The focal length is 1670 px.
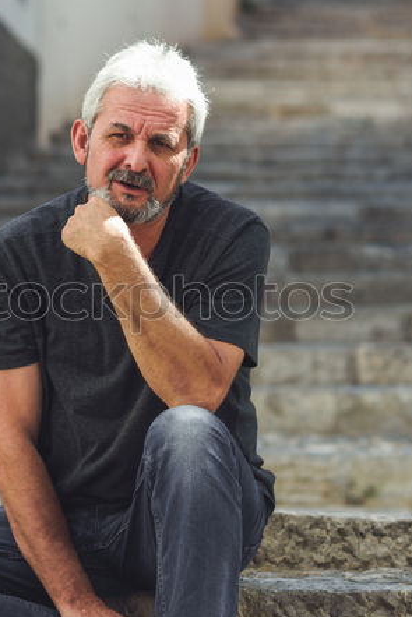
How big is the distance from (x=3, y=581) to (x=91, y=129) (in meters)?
0.88

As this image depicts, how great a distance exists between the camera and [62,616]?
9.87ft

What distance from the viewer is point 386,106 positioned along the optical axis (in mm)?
10612

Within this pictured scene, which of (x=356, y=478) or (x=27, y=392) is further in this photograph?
(x=356, y=478)

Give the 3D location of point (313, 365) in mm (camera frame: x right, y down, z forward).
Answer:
(369, 194, 5775)

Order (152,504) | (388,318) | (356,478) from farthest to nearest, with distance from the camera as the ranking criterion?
1. (388,318)
2. (356,478)
3. (152,504)

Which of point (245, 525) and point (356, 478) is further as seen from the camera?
point (356, 478)

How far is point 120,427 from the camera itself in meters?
3.13

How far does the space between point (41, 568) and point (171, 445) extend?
0.36 m

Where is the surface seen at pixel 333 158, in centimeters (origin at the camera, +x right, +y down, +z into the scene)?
(67, -79, 889)

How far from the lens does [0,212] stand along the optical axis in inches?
313

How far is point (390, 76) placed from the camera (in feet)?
38.7

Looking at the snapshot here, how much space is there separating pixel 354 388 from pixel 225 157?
11.9ft

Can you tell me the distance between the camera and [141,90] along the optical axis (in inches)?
124

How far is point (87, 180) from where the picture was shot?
3207mm

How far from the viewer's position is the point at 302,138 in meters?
9.45

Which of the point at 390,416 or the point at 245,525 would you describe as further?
the point at 390,416

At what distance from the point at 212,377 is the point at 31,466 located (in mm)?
374

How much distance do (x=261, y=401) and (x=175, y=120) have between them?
2.41 m

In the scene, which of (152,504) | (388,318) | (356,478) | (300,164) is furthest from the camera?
(300,164)

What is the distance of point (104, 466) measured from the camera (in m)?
3.12

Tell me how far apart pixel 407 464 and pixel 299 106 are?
6046mm

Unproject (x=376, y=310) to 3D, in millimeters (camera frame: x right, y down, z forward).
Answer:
(633, 8, 6262)
